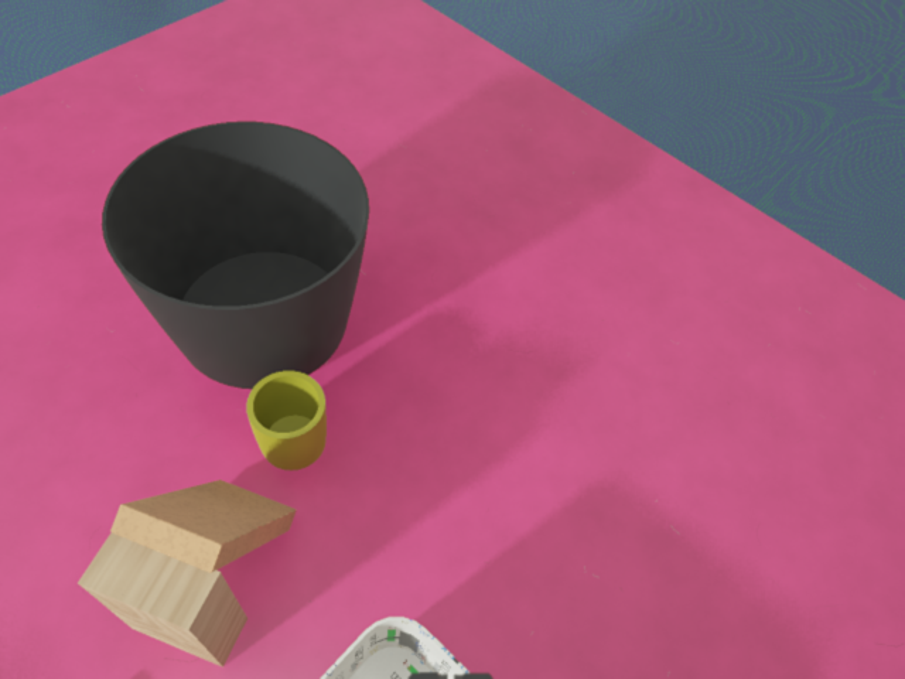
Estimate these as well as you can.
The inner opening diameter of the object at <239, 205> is 6.9 inches.
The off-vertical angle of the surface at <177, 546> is 59 deg.
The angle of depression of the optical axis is 55 deg.
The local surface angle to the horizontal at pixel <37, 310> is 0 deg.
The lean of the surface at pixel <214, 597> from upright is 1 deg.
